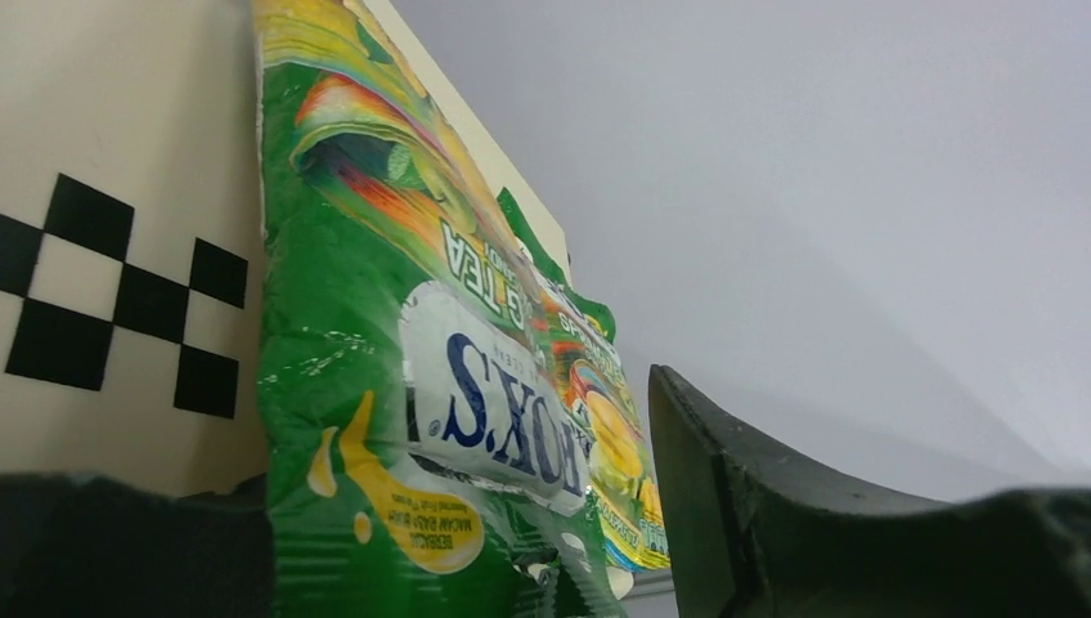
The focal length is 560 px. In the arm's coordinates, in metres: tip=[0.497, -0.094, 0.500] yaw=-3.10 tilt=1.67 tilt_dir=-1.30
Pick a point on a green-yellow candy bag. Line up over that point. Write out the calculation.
Green-yellow candy bag: pixel (386, 388)
Going straight down, the gripper lands at: (411, 426)
Error right in the picture ≈ -0.054 m
Error up in the picture ≈ -0.055 m (measured parallel to the ground, though from here the point appears above the landing spot)
Picture right, in the arm's axes = (cos(yaw), sin(yaw)) = (cos(-3.10), sin(-3.10)) = (-0.999, -0.042)
Picture up, in the arm's axes = (-sin(yaw), cos(yaw)) = (0.042, -0.999)
Move = error right * picture right + error up * picture up = -0.054 * (-0.999, -0.042) + (-0.055) * (0.042, -0.999) = (0.052, 0.057) m
Goal = tip + move = (0.497, -0.094) + (0.052, 0.057) = (0.549, -0.037) m
Distance to move = sqrt(0.052^2 + 0.057^2) = 0.077 m
Lined up before moving (within 0.02 m)? 0.077 >= 0.02, so no
